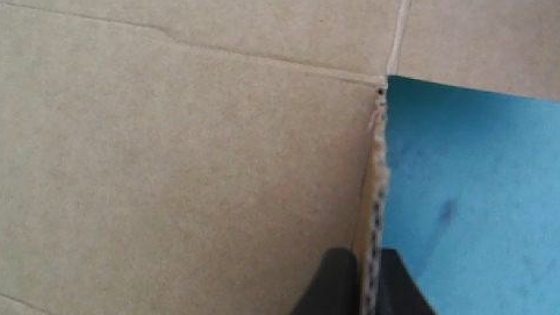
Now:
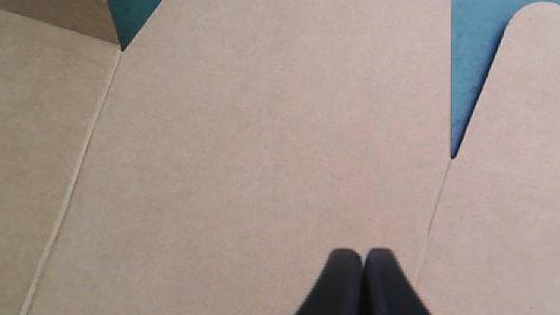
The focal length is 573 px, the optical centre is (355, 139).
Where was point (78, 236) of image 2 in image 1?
out of view
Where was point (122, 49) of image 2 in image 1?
out of view
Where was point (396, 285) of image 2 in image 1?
on the gripper
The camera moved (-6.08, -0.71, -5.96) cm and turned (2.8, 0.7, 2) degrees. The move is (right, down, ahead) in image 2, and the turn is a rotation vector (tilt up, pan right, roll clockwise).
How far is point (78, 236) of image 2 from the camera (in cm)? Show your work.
Same point in image 1: out of view, so can't triangulate
Depth ≈ 29.8 cm
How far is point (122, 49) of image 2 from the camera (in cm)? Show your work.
Same point in image 1: out of view, so can't triangulate
Depth ≈ 30.8 cm
